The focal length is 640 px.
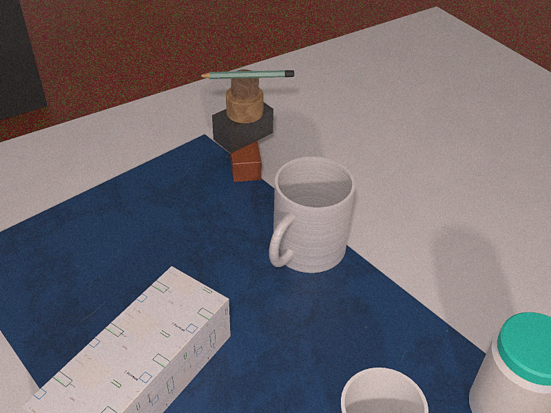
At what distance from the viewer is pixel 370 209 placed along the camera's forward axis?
78.9cm

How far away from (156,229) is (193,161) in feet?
0.431

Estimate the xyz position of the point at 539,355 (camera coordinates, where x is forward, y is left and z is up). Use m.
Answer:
(0.510, -0.212, -0.119)

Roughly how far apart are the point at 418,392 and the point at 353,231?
27.3 centimetres

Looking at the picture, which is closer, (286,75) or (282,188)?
(282,188)

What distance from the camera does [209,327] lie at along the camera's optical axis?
0.592 metres

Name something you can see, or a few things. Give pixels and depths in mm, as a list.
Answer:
- cylinder (244,87): 766 mm
- mug (308,226): 659 mm

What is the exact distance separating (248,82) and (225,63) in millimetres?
1701

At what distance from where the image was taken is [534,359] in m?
0.507

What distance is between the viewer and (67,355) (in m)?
0.624

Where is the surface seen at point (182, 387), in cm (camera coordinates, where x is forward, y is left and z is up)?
(59.5, 8.7, -17.0)

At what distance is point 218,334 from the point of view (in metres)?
0.617

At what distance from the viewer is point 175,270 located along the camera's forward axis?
0.624 meters

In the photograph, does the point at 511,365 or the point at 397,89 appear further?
the point at 397,89

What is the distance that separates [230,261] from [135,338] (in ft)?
0.581

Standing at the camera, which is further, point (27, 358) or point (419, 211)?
point (419, 211)

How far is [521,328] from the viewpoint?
52.8 cm

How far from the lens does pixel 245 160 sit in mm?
800
